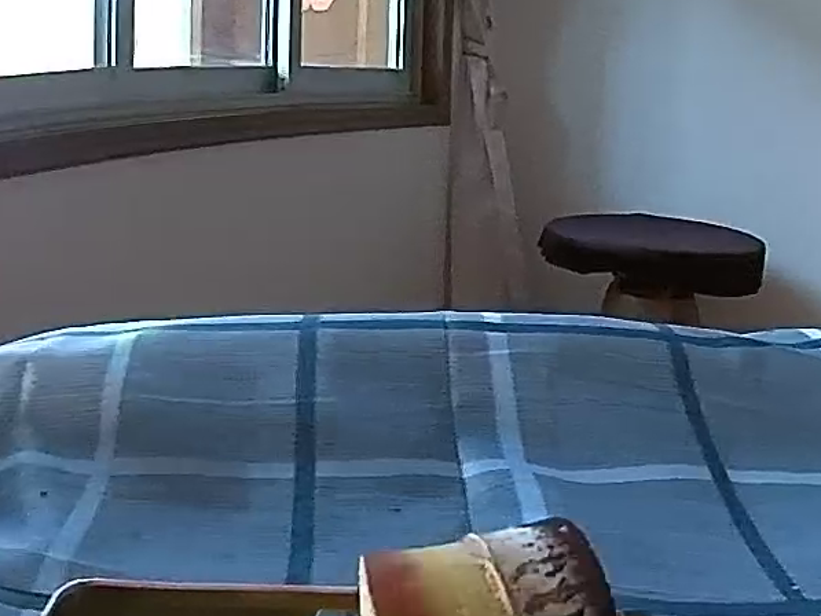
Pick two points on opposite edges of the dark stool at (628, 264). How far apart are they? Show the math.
Actual size ≈ 59.2 cm
Edges: (540, 253), (763, 281)
Size in the image = √((763 − 540)² + (281 − 253)²) = 225 px
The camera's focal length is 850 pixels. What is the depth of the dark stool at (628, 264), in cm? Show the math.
Depth = focal length × actual size ÷ size in the image = 850 × 59.2 ÷ 225 = 223.6 cm
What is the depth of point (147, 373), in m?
0.426
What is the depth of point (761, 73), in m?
2.315
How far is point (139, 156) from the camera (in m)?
1.362
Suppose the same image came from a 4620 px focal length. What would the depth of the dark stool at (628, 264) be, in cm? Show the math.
Depth = focal length × actual size ÷ size in the image = 4620 × 59.2 ÷ 225 = 1215.6 cm
